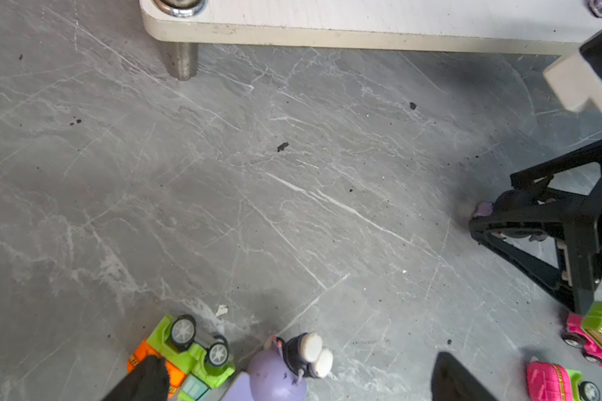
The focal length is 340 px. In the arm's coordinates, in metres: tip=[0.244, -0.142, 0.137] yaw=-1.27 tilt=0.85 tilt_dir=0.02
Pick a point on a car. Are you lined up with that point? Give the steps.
Car: at (199, 363)
Where the gripper would land if it went straight down: (233, 340)
Gap right in the picture ≈ -0.021 m
Gap up in the picture ≈ -0.008 m
Picture right, in the arm's axes = (cos(yaw), sin(yaw)) = (cos(-1.27), sin(-1.27)) = (0.296, -0.955)
Picture up, in the arm's axes = (-sin(yaw), cos(yaw)) = (0.955, 0.296)
Move = gap right * picture right + gap up * picture up = -0.021 * (0.296, -0.955) + (-0.008) * (0.955, 0.296) = (-0.014, 0.018) m
New position = tip + move = (0.244, -0.142) + (-0.014, 0.018) = (0.230, -0.124) m
Distance to move = sqrt((-0.014)^2 + 0.018^2) = 0.023 m
Lined up (within 0.02 m)? 0.023 >= 0.02, so no
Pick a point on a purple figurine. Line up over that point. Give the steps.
Purple figurine: at (269, 388)
Where the gripper would land if it went straight down: (233, 340)
Gap right in the picture ≈ 0.016 m
Gap up in the picture ≈ -0.021 m
Picture right, in the arm's axes = (cos(yaw), sin(yaw)) = (cos(-1.27), sin(-1.27)) = (0.296, -0.955)
Picture up, in the arm's axes = (-sin(yaw), cos(yaw)) = (0.955, 0.296)
Move = gap right * picture right + gap up * picture up = 0.016 * (0.296, -0.955) + (-0.021) * (0.955, 0.296) = (-0.015, -0.021) m
New position = tip + move = (0.244, -0.142) + (-0.015, -0.021) = (0.229, -0.163) m
Distance to move = sqrt((-0.015)^2 + (-0.021)^2) = 0.026 m
Already lined up (within 0.02 m)? 0.026 >= 0.02, so no
